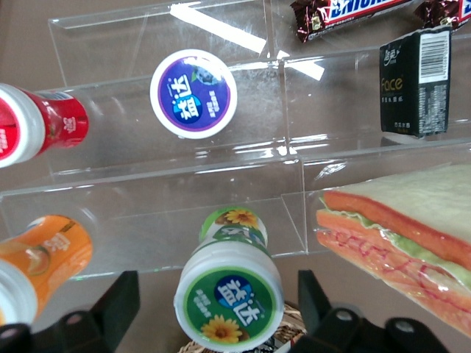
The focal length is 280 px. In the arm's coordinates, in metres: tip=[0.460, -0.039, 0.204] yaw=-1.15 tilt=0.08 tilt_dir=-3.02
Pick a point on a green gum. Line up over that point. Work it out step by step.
Green gum: pixel (229, 288)
Spot straight below the gripper: (220, 274)
Gap right in the picture ≈ 0.006 m
Gap up in the picture ≈ 0.002 m
Picture right, in the arm's axes = (cos(yaw), sin(yaw)) = (cos(-1.15), sin(-1.15)) = (0.408, -0.913)
Picture up, in the arm's axes = (-sin(yaw), cos(yaw)) = (0.913, 0.408)
Move = gap right × picture right + gap up × picture up = 0.006 × (0.408, -0.913) + 0.002 × (0.913, 0.408) = (0.004, -0.005) m
Target = tip + move = (0.460, -0.039) + (0.004, -0.005) = (0.464, -0.044) m
Length of the move = √(0.004² + (-0.005)²) = 0.006 m
Lined up already (within 0.02 m)? 0.006 < 0.02, so yes
